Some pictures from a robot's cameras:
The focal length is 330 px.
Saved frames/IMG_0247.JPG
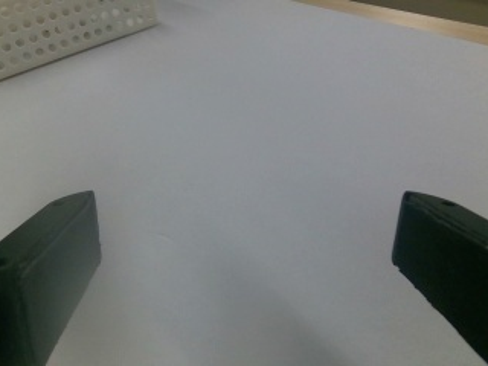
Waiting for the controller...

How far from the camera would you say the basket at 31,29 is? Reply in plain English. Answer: I'd say 323 mm.
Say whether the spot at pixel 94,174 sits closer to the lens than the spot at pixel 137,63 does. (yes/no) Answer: yes
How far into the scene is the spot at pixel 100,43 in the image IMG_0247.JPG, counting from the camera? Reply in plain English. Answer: It's about 381 mm away.
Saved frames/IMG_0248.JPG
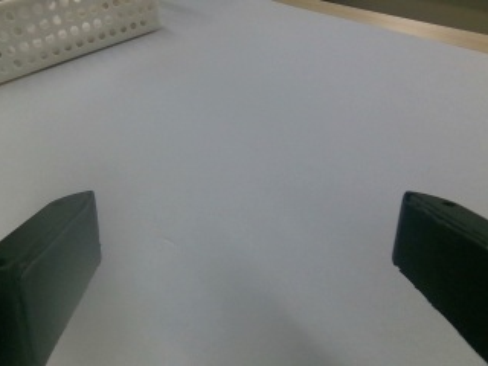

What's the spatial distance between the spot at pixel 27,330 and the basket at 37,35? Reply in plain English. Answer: It's about 371 mm.
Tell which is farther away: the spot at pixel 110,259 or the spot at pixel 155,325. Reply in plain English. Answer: It's the spot at pixel 110,259.
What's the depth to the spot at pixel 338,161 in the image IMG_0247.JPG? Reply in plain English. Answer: I'd estimate 221 mm.
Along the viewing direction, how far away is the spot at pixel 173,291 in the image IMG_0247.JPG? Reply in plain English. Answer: About 162 mm from the camera.
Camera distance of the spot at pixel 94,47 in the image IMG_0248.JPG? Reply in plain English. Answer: Approximately 377 mm.
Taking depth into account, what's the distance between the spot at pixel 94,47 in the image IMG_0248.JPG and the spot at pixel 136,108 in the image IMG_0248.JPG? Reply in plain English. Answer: 153 mm or so.
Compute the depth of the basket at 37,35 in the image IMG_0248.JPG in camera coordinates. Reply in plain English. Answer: 328 mm, roughly.
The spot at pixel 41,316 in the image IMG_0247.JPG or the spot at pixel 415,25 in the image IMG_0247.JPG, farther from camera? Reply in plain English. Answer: The spot at pixel 415,25 in the image IMG_0247.JPG is further.
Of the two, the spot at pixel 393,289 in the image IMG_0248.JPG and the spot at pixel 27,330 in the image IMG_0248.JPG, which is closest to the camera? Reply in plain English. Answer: The spot at pixel 27,330 in the image IMG_0248.JPG.
